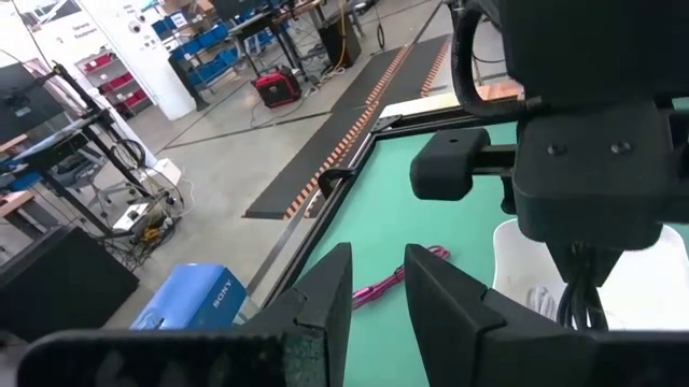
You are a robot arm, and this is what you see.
By how much should the gripper move forward to bring its tips level with the blue box at pixel (199, 299)? A rough figure will do.
146 millimetres ahead.
The blue box at pixel (199, 299) is the target. How far do I shift sideways and vertically to align? A rough figure will do.
134 millimetres to the left and 124 millimetres down, then it's aligned.
